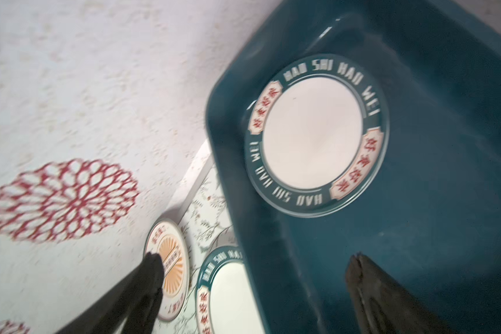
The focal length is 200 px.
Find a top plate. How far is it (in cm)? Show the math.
Location: (318, 131)
Edge pixels: (261, 93), (372, 179)
Size in the image = √((372 − 261)² + (179 − 93)²) = 140 px
Real size ≈ 17.8 cm
Depth = focal length × real size / size in the image = 200 × 17.8 / 140 = 25.4 cm
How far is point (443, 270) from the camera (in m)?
0.17
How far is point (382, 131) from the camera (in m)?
0.18
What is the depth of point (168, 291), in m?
0.40
